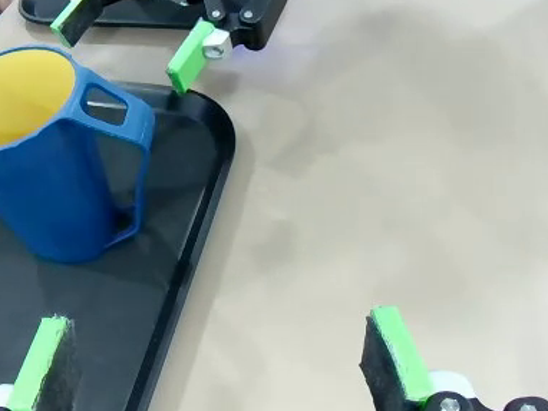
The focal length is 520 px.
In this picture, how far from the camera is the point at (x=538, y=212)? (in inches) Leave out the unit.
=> 13
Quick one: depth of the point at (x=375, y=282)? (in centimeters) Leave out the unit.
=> 30
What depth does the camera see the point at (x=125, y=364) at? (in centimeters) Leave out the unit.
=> 27
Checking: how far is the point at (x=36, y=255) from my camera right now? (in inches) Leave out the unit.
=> 12
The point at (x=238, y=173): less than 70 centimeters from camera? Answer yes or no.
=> yes
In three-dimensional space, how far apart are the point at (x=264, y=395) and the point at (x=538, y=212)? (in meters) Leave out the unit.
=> 0.22
